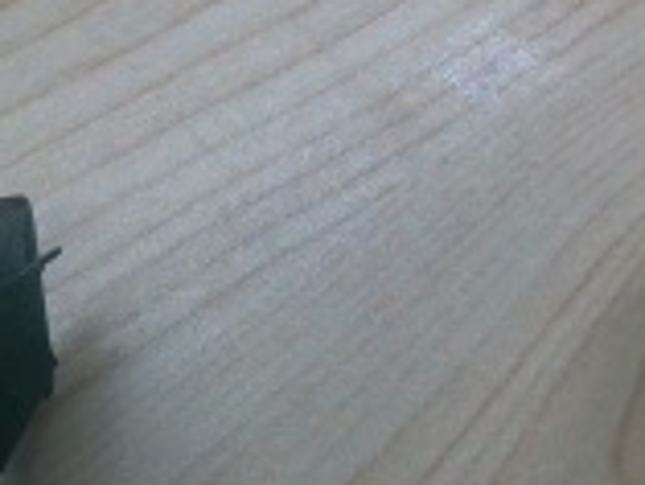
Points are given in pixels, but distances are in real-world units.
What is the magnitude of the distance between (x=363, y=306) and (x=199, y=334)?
2.0cm

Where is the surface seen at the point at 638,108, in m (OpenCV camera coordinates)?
(0.042, -0.018, 0.117)

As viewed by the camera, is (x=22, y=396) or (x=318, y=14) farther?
(x=318, y=14)

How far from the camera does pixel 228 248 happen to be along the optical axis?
0.109 meters

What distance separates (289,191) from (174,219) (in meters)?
0.015

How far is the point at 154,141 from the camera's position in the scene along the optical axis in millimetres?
115

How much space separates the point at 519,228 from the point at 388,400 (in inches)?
1.08

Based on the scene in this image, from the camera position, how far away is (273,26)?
12.3cm

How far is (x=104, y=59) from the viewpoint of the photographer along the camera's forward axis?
0.397ft

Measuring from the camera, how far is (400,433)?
9.9 cm

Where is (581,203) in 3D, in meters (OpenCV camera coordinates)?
(0.032, -0.005, 0.111)

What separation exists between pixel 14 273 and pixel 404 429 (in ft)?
0.148

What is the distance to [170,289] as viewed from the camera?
0.106 meters

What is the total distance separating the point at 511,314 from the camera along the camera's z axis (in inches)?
4.13

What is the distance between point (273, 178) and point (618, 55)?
1.98 inches

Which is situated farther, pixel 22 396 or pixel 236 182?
pixel 236 182

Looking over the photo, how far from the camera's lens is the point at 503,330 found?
4.09 inches

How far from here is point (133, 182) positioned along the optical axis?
0.370 feet

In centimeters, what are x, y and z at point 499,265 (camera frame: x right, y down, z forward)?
(2.1, 0.3, 10.8)

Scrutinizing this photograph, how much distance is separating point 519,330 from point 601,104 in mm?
34
